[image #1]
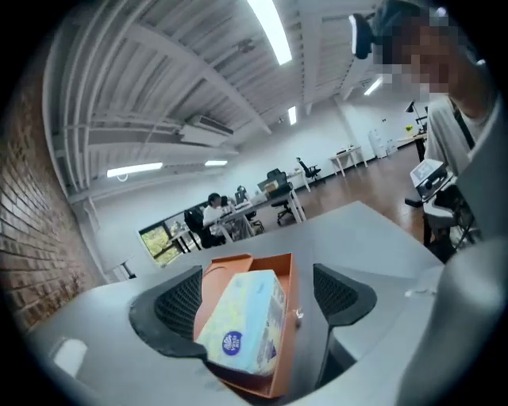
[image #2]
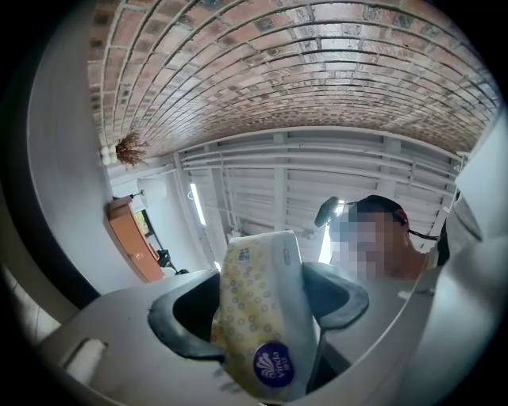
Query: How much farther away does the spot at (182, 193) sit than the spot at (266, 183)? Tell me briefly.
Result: Roughly 92 cm farther from the camera.
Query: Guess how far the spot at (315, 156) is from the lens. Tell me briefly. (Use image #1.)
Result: Roughly 364 cm.
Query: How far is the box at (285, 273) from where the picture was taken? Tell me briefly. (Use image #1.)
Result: Approximately 25 cm.
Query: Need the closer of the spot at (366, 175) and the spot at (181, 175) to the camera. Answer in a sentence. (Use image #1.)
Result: It's the spot at (366, 175).
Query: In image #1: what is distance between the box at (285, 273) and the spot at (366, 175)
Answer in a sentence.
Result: The distance is about 350 cm.
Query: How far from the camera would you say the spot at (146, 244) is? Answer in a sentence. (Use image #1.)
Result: It's 270 cm away.
